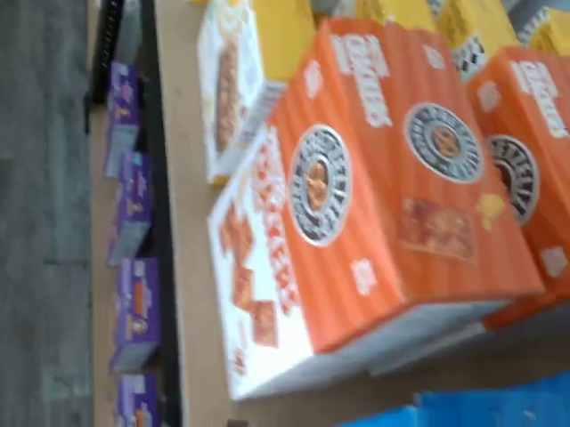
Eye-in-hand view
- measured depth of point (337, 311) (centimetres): 23.9
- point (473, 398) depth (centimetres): 17.8
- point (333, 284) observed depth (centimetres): 24.1
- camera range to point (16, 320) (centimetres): 100.3
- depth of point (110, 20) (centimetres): 102.2
